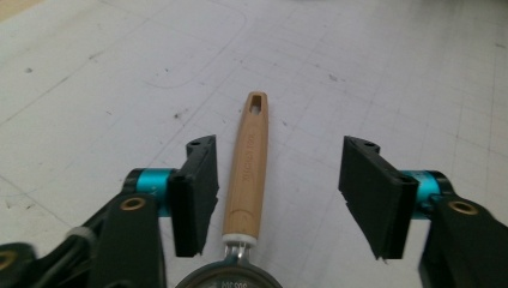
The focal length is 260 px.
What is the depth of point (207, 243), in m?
0.162
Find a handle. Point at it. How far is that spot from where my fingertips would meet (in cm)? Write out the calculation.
Where the fingertips would meet: pixel (276, 161), depth ~ 11.4 cm
Handle: pixel (243, 205), depth ~ 15.6 cm
Ahead = object depth - fingertip depth = 15.6 - 11.4 = 4.2 cm
Right of the fingertips ~ -1.6 cm
Down from the fingertips ~ 3.0 cm
Distance = sqrt(ahead**2 + right**2 + down**2) = sqrt(4.2**2 + (-1.6)**2 + 3.0**2) = 5.4 cm
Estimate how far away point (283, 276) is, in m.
0.153
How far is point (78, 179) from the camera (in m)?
0.183
